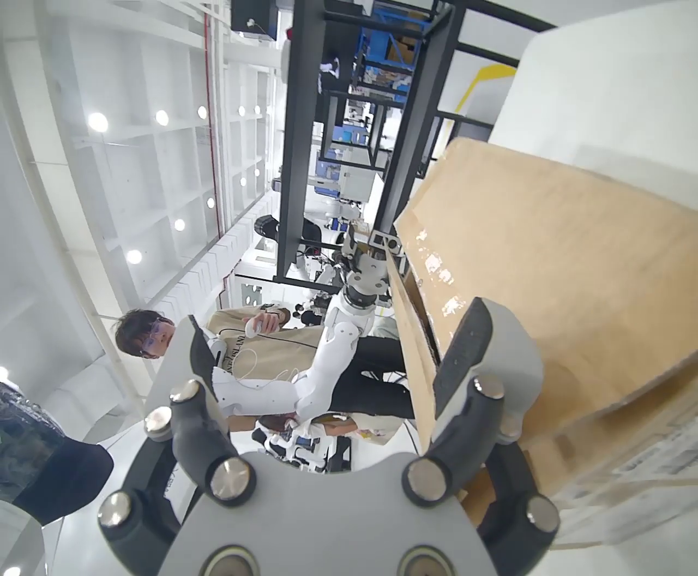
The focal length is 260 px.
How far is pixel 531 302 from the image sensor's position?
0.131 meters

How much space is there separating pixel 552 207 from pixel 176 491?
1.866ft

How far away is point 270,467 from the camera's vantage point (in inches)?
2.40

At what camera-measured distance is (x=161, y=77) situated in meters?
3.782

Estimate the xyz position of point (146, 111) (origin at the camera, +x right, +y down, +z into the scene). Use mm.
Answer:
(-3003, -2705, 3785)

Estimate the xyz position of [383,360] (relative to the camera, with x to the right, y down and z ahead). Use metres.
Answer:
(0.160, 0.294, 1.060)

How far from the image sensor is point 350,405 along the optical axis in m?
0.997

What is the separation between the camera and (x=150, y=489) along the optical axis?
0.065 m

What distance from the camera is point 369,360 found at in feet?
3.482

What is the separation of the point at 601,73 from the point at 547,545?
45.0 centimetres

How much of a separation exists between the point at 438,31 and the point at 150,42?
503.8 cm

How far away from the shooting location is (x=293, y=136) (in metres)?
0.693

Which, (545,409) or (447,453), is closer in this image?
(447,453)

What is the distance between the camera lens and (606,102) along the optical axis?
0.846 ft

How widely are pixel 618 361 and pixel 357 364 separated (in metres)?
1.020

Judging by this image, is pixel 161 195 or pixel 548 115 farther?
pixel 161 195

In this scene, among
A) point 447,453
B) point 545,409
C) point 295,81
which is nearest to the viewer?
point 447,453

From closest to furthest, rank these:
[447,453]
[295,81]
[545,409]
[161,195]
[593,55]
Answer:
[447,453], [545,409], [593,55], [295,81], [161,195]

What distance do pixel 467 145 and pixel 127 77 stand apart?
517.5cm

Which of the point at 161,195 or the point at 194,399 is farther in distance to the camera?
the point at 161,195

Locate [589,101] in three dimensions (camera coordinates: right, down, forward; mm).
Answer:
(293, -223, 281)

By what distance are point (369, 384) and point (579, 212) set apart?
38.83 inches

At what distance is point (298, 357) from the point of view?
97.4cm
